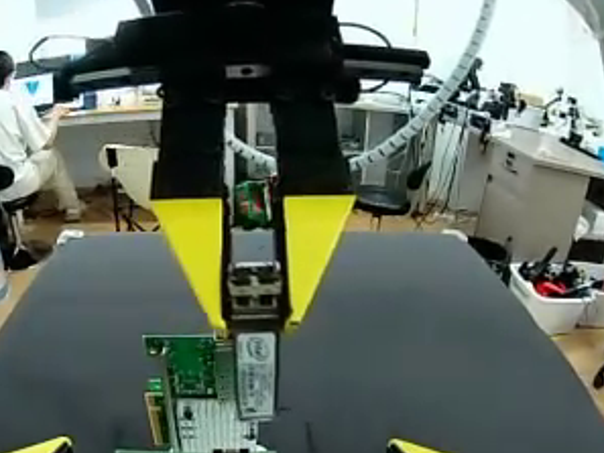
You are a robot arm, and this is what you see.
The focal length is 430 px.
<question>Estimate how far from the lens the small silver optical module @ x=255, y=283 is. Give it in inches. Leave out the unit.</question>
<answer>5.7</answer>
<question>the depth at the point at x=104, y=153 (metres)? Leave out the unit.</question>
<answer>1.696</answer>
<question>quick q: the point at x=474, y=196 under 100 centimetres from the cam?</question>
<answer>no</answer>
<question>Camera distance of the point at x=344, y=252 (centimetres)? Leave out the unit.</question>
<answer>64.6</answer>
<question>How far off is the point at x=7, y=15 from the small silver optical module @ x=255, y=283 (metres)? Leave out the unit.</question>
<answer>3.577</answer>
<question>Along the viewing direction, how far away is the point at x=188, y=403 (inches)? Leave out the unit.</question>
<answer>9.0</answer>
